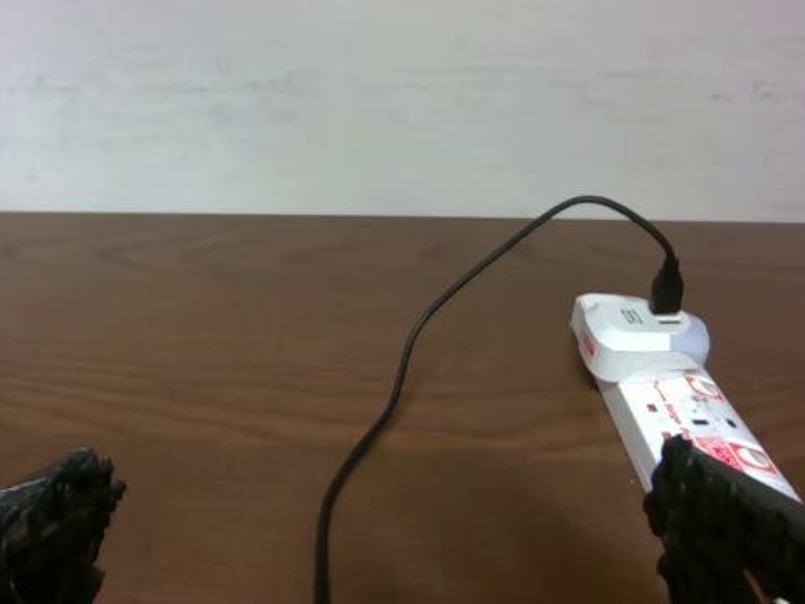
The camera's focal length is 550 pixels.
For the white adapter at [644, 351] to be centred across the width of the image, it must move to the left.
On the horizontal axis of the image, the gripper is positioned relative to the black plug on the left.
